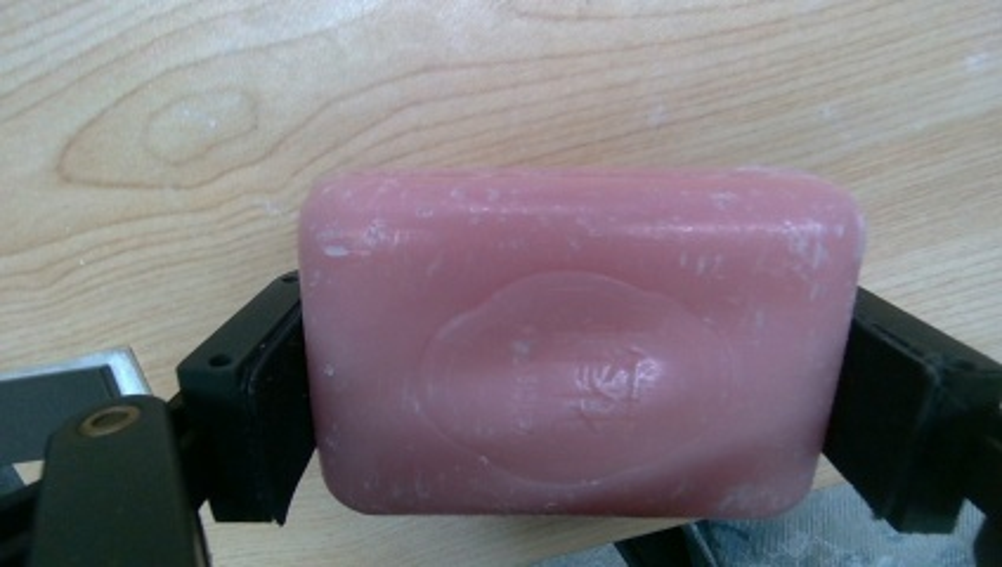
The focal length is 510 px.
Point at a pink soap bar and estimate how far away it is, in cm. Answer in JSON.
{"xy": [575, 324], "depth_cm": 6.5}
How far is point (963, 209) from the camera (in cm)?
10.8
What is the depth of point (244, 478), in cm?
6.8
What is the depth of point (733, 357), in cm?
6.8
